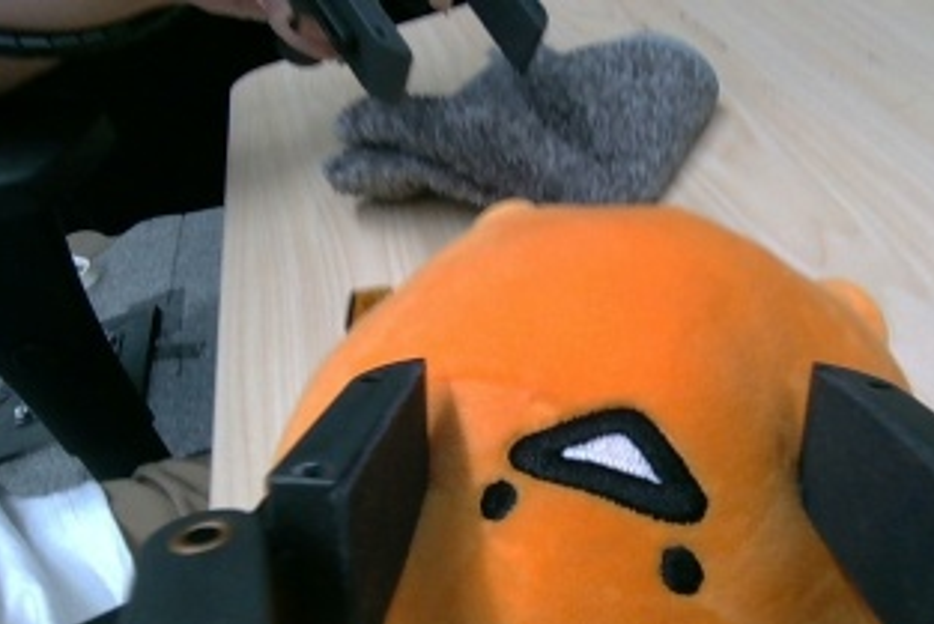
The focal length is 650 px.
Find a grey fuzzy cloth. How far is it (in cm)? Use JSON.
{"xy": [475, 156], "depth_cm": 26.3}
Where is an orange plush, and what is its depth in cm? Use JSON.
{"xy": [625, 586], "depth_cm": 8.6}
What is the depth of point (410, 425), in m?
0.086
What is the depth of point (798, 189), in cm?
27.7
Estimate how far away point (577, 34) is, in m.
0.407
